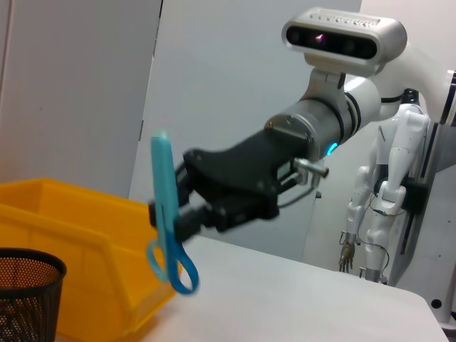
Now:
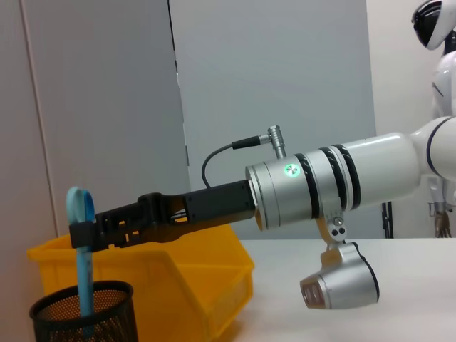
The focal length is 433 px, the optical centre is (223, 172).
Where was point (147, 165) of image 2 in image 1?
[99, 131]
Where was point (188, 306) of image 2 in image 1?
[115, 295]
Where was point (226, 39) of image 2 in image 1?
[213, 29]
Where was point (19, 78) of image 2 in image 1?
out of view
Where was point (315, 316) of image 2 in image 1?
[229, 327]
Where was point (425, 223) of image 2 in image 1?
[333, 248]
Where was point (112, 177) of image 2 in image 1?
[62, 136]
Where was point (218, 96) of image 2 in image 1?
[189, 82]
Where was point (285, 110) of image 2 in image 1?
[249, 116]
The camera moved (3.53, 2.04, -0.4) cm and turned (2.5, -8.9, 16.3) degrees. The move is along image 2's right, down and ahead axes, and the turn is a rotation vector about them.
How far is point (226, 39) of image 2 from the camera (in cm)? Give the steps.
Match in image 1: (213, 29)
Lens distortion: small
Corrected for the turn = (213, 29) rotated by (-2.5, 8.9, -16.3) degrees = (243, 48)
Parallax in x = 243 - 226 = 17 px
Pixels from centre = 243 - 223 = 20 px
Depth = (focal length * move right - pixels from centre * move ahead) / parallax = (433 * 3.53 - 20 * (-0.4)) / 17 = (1528.49 - (-8)) / 17 = 1536.49 / 17 = 90.4 cm
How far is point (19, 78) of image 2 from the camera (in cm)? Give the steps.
Match in image 1: out of view, so can't triangulate
Depth ~ 51.9 cm
